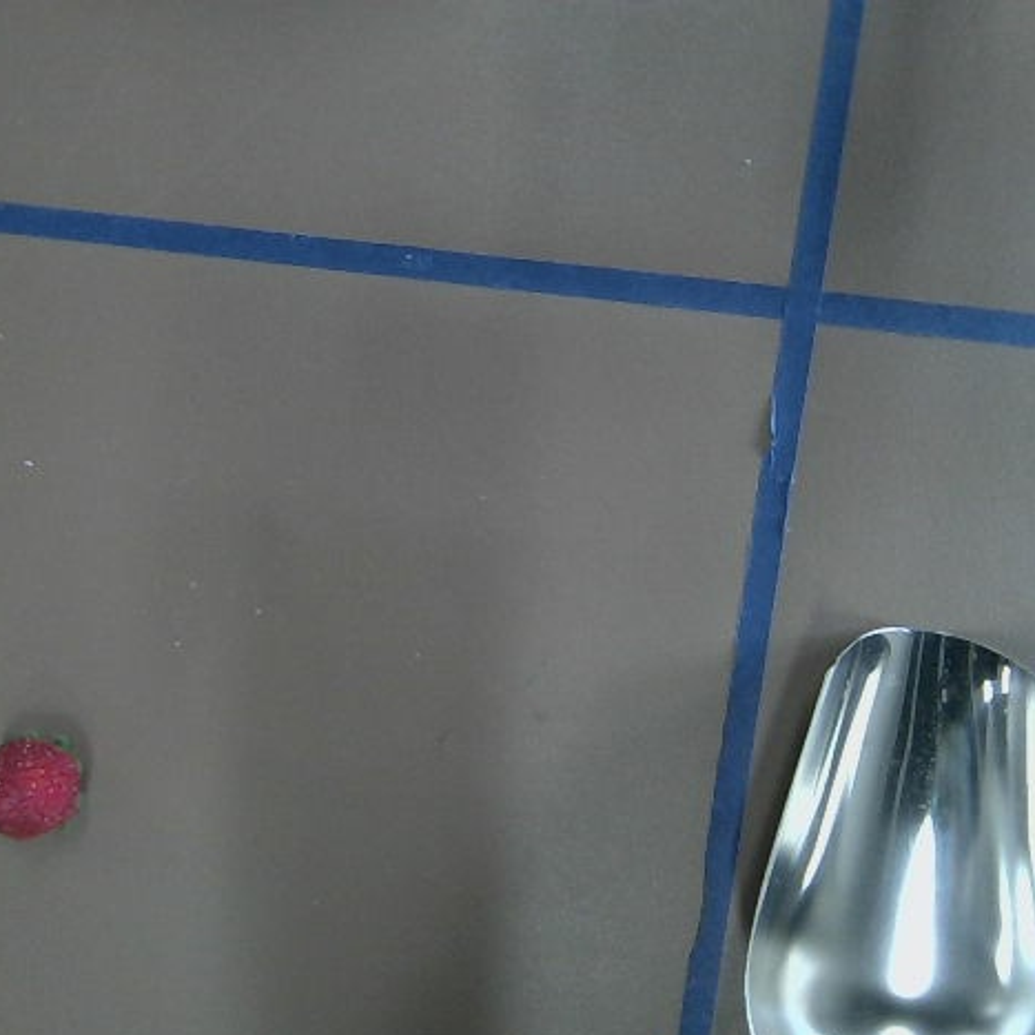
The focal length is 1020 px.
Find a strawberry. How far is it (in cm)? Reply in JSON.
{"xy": [29, 776], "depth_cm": 32.5}
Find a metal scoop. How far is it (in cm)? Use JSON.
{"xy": [925, 931], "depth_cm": 31.1}
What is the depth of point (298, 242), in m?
0.334
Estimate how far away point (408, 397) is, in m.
0.333
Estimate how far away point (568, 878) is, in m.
0.335
